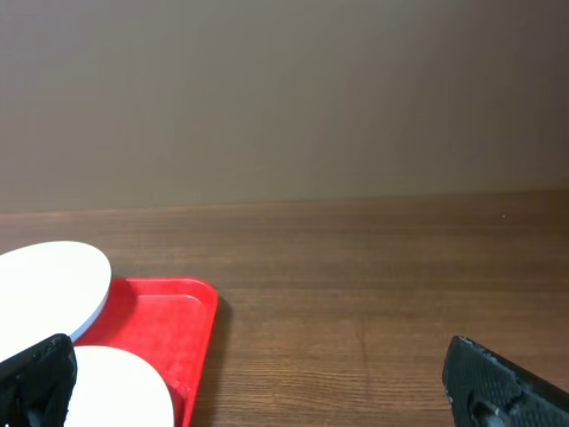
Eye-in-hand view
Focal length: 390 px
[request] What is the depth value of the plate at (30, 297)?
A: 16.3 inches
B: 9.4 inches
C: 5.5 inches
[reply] A
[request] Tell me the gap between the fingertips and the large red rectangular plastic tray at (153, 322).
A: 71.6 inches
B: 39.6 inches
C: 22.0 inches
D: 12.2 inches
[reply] D
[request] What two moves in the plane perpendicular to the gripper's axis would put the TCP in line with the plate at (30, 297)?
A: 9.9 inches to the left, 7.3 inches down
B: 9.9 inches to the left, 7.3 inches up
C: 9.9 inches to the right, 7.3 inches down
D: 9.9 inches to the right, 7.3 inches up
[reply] A
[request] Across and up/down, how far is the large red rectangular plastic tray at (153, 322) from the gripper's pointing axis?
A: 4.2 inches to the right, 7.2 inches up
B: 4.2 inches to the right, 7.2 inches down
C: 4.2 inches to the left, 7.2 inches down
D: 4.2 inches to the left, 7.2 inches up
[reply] C
